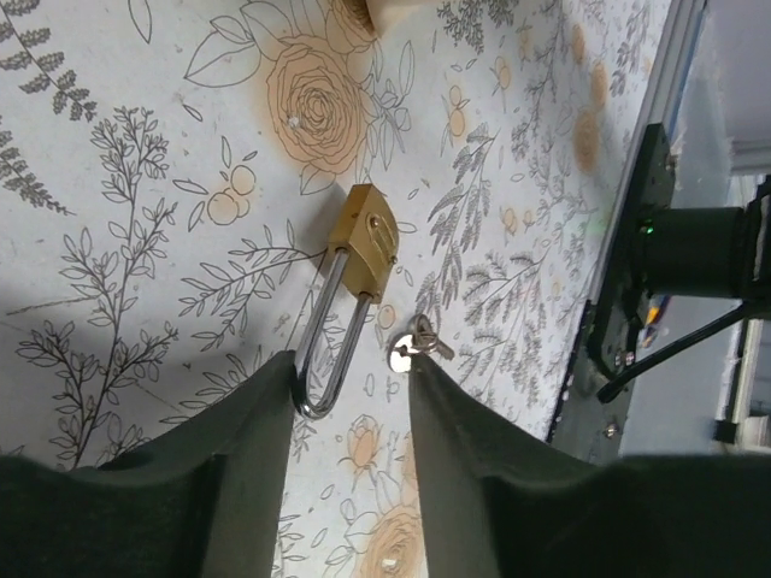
Prompt: Suppose you drive the end effector forward by 0.7 in. Would you still come up short of the brass padlock @ <363, 243>?
A. Yes
B. No
Response: A. Yes

